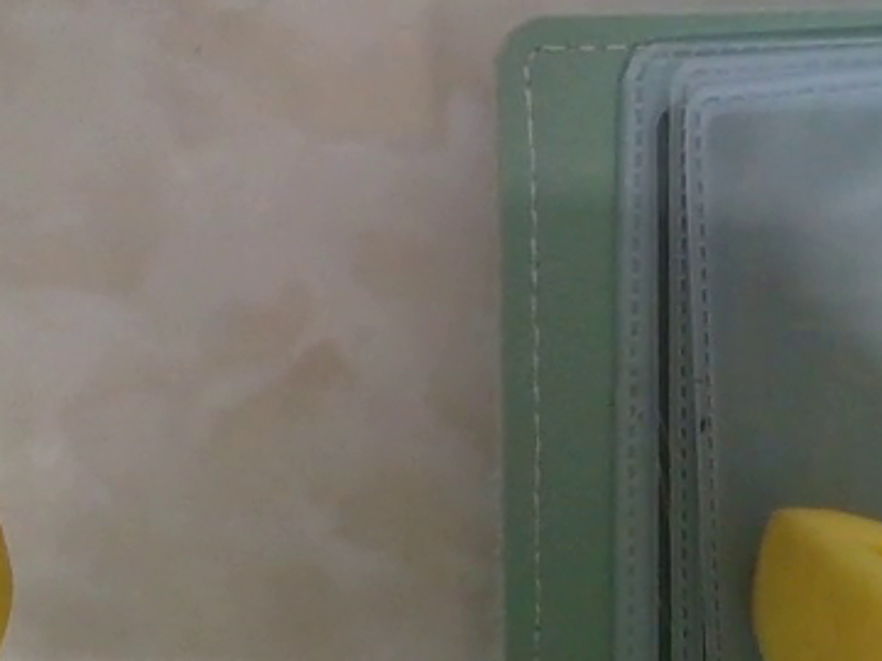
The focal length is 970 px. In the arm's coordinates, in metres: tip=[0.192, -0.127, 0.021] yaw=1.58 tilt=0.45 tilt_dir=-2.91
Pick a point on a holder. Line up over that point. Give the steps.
Holder: at (574, 414)
Spot straight below the gripper: (395, 505)
Error right in the picture ≈ 0.019 m
Error up in the picture ≈ 0.012 m
Picture right, in the arm's axes = (cos(yaw), sin(yaw)) = (cos(1.58), sin(1.58)) = (-0.009, 1.000)
Picture up, in the arm's axes = (-sin(yaw), cos(yaw)) = (-1.000, -0.009)
Move = error right × picture right + error up × picture up = 0.019 × (-0.009, 1.000) + 0.012 × (-1.000, -0.009) = (-0.012, 0.019) m
Goal = tip + move = (0.192, -0.127) + (-0.012, 0.019) = (0.180, -0.108) m
Length of the move = √((-0.012)² + 0.019²) = 0.022 m
Lined up before the move (within 0.02 m)? 0.022 ≥ 0.02, so no
